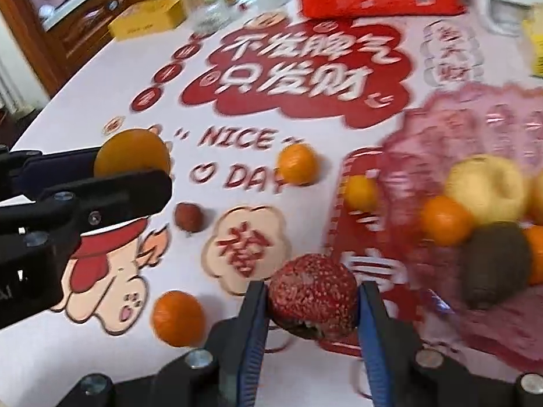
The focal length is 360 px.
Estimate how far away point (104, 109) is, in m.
0.500
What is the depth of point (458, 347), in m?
0.235
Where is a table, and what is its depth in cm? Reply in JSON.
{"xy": [462, 404], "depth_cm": 6.1}
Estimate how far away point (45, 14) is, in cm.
99.8
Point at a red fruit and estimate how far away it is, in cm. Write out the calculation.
Position in the image: (312, 293)
Endpoints: (268, 295), (358, 298)
Size in the image = sqrt((358 - 268)**2 + (298 - 295)**2) = 90 px
Actual size ~ 2.9 cm
Distance = focal length * actual size / size in the image = 360 * 2.9 / 90 = 11.6 cm
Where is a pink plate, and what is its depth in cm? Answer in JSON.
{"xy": [514, 123], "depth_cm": 30.8}
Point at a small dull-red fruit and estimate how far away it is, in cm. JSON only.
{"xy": [189, 217], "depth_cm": 31.7}
